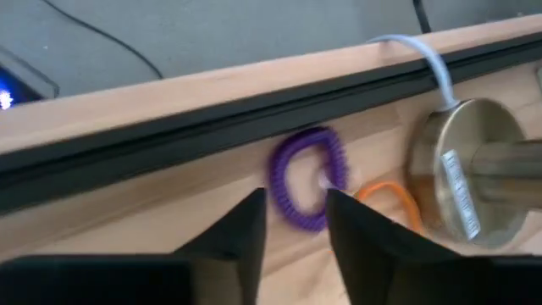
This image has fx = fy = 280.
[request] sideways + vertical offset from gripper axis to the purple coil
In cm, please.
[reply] Right: 1.6 centimetres, up: 1.3 centimetres
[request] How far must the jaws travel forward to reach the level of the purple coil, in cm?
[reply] Approximately 4.9 centimetres
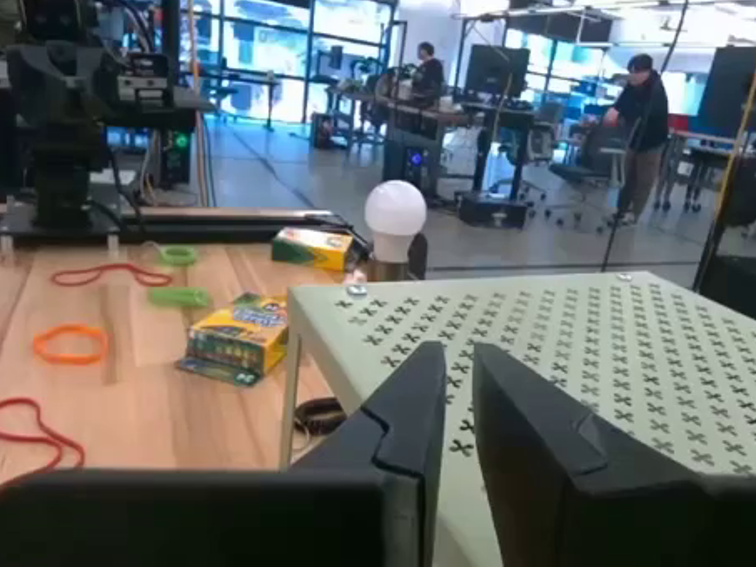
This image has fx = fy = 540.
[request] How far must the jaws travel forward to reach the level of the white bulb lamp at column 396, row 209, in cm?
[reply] Approximately 39.3 centimetres
